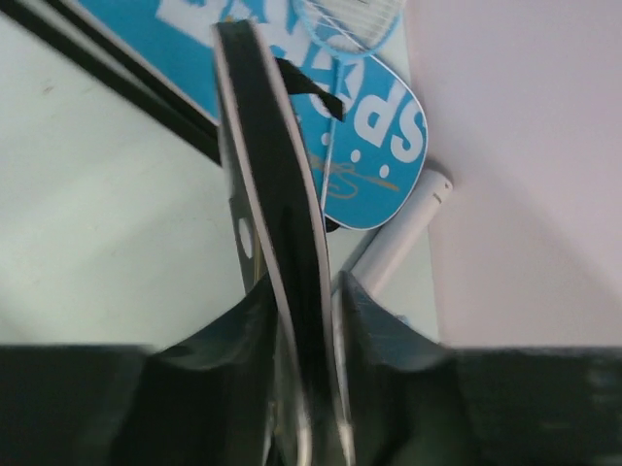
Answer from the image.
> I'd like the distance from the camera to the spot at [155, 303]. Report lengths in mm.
roughly 464 mm
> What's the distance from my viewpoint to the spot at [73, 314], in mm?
roughly 407 mm
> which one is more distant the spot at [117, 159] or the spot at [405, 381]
the spot at [117, 159]
